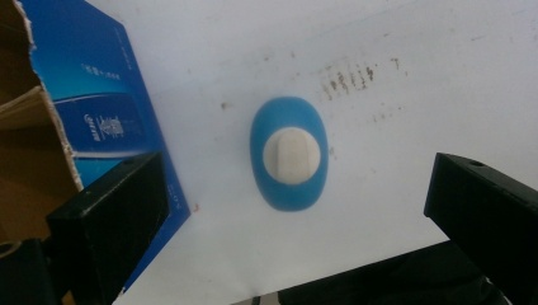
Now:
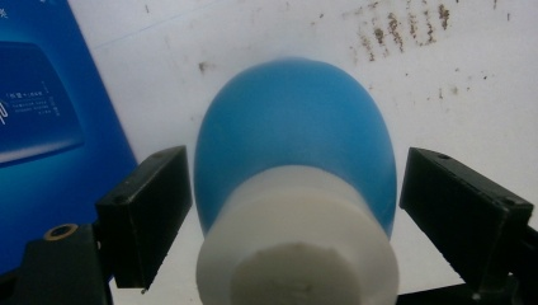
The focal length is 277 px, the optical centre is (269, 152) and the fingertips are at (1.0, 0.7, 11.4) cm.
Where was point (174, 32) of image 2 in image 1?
[205, 84]
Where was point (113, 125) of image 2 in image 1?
[162, 144]
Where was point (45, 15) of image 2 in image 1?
[132, 77]
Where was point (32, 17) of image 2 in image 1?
[126, 78]
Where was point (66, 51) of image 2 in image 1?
[140, 97]
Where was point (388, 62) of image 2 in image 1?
[340, 100]
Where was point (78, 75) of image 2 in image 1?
[145, 112]
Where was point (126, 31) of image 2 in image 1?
[174, 84]
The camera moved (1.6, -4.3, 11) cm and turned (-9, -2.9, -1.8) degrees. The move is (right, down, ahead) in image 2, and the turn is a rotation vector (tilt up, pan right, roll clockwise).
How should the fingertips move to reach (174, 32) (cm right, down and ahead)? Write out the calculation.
In image 1: (205, 84)
Lens distortion: small
Without the rotation = (205, 84) rotated by (9, 2.9, 1.8) degrees = (220, 35)
Parallax in x = 220 - 174 = 46 px
Pixels from centre = 220 - 269 = -49 px
Depth = (focal length * move right - pixels from centre * move ahead) / parallax = (277 * 1.6 - (-49) * 11) / 46 = (443.2 - (-539)) / 46 = 982.2 / 46 = 21.4 cm
Right of the camera = (x - centre x) * depth / focal length = (174 - 269) * 21.4 / 277 = -7.3 cm
Down from the camera = (y - centre y) * depth / focal length = (32 - 152) * 21.4 / 277 = -9.3 cm
Offset = (right, down, depth) - fingertips = (-7.3, -9.3, 21.4) - (1.0, 0.7, 11.4) = (-8.3, -10.0, 10.0) cm
Between the fingers? no
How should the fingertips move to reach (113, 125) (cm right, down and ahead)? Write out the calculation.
In image 1: (162, 144)
Lens distortion: small
Without the rotation = (162, 144) rotated by (9, 2.9, 1.8) degrees = (177, 97)
Parallax in x = 177 - 113 = 64 px
Pixels from centre = 177 - 269 = -92 px
Depth = (focal length * move right - pixels from centre * move ahead) / parallax = (277 * 1.6 - (-92) * 11) / 64 = (443.2 - (-1012)) / 64 = 1455.2 / 64 = 22.7 cm
Right of the camera = (x - centre x) * depth / focal length = (113 - 269) * 22.7 / 277 = -12.8 cm
Down from the camera = (y - centre y) * depth / focal length = (125 - 152) * 22.7 / 277 = -2.2 cm
Offset = (right, down, depth) - fingertips = (-12.8, -2.2, 22.7) - (1.0, 0.7, 11.4) = (-13.8, -2.9, 11.3) cm
Between the fingers? no
